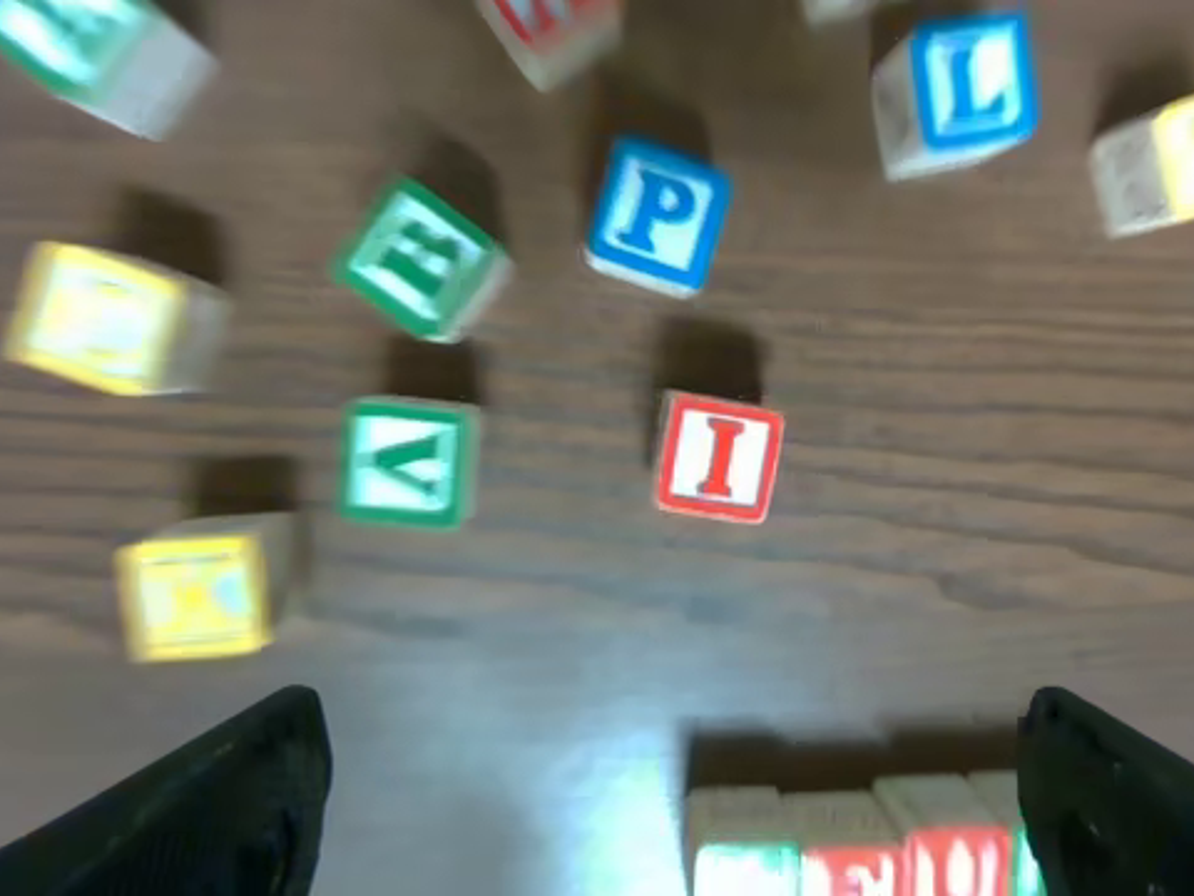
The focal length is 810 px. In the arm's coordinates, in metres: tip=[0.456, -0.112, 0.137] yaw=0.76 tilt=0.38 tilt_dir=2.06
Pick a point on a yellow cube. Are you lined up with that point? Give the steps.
Yellow cube: pixel (120, 322)
Where the gripper would land: (610, 521)
Offset right in the image: about -0.119 m
Offset up in the image: about 0.055 m
Image right, in the arm's axes = (cos(yaw), sin(yaw)) = (cos(0.76), sin(0.76)) = (0.725, 0.689)
Image up, in the arm's axes = (-sin(yaw), cos(yaw)) = (-0.689, 0.725)
Move = offset right * image right + offset up * image up = -0.119 * (0.725, 0.689) + 0.055 * (-0.689, 0.725) = (-0.124, -0.042) m
New position = tip + move = (0.456, -0.112) + (-0.124, -0.042) = (0.332, -0.154) m
Length of the move = sqrt((-0.124)^2 + (-0.042)^2) = 0.131 m
Lined up (within 0.02 m)? 0.131 >= 0.02, so no
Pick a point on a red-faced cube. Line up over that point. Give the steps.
Red-faced cube: pixel (722, 434)
Where the gripper would land: (610, 521)
Offset right in the image: about 0.028 m
Offset up in the image: about 0.028 m
Image right, in the arm's axes = (cos(yaw), sin(yaw)) = (cos(0.76), sin(0.76)) = (0.725, 0.689)
Image up, in the arm's axes = (-sin(yaw), cos(yaw)) = (-0.689, 0.725)
Move = offset right * image right + offset up * image up = 0.028 * (0.725, 0.689) + 0.028 * (-0.689, 0.725) = (0.001, 0.040) m
New position = tip + move = (0.456, -0.112) + (0.001, 0.040) = (0.457, -0.072) m
Length of the move = sqrt(0.001^2 + 0.040^2) = 0.040 m
Lined up before moving (within 0.02 m)? 0.040 >= 0.02, so no
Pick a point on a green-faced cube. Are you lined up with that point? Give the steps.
Green-faced cube: pixel (424, 265)
Where the gripper would land: (610, 521)
Offset right in the image: about -0.047 m
Offset up in the image: about 0.070 m
Image right, in the arm's axes = (cos(yaw), sin(yaw)) = (cos(0.76), sin(0.76)) = (0.725, 0.689)
Image up, in the arm's axes = (-sin(yaw), cos(yaw)) = (-0.689, 0.725)
Move = offset right * image right + offset up * image up = -0.047 * (0.725, 0.689) + 0.070 * (-0.689, 0.725) = (-0.082, 0.018) m
New position = tip + move = (0.456, -0.112) + (-0.082, 0.018) = (0.374, -0.094) m
Length of the move = sqrt((-0.082)^2 + 0.018^2) = 0.084 m
Lined up (within 0.02 m)? 0.084 >= 0.02, so no
